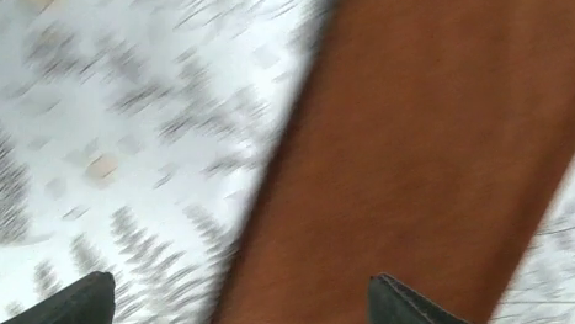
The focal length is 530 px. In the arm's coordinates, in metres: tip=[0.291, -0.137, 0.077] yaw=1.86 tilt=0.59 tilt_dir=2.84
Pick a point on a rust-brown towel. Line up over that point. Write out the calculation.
Rust-brown towel: at (494, 6)
Where the gripper would land: (174, 192)
Gap right in the picture ≈ 0.153 m
Gap up in the picture ≈ 0.071 m
Picture right, in the arm's axes = (cos(yaw), sin(yaw)) = (cos(1.86), sin(1.86)) = (-0.285, 0.958)
Picture up, in the arm's axes = (-sin(yaw), cos(yaw)) = (-0.958, -0.285)
Move = gap right × picture right + gap up × picture up = 0.153 × (-0.285, 0.958) + 0.071 × (-0.958, -0.285) = (-0.112, 0.126) m
Goal = tip + move = (0.291, -0.137) + (-0.112, 0.126) = (0.179, -0.011) m
Distance to move = √((-0.112)² + 0.126²) = 0.169 m
Lined up already (within 0.02 m)? 0.169 ≥ 0.02, so no
